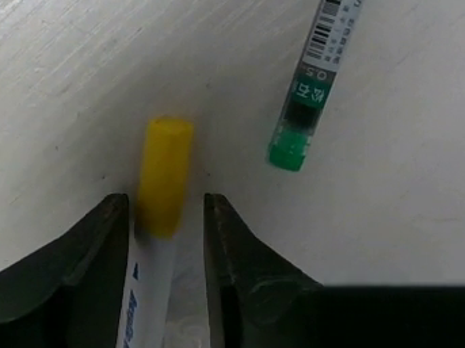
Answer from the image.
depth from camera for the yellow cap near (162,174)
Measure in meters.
0.141 meters
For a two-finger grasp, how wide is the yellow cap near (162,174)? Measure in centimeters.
1.2 centimeters
